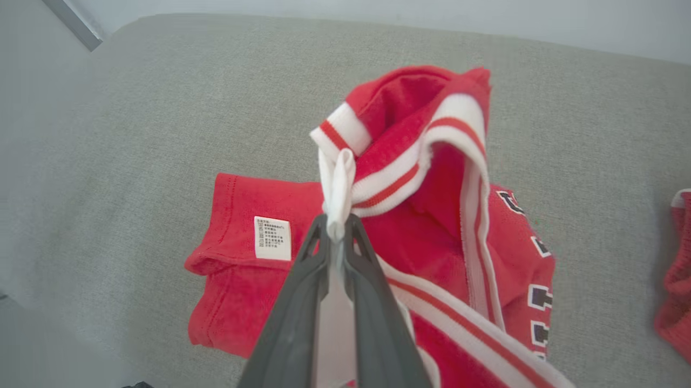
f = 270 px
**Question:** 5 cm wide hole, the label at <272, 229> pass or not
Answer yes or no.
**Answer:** Yes.

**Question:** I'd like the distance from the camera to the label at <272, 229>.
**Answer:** Its depth is about 201 mm.

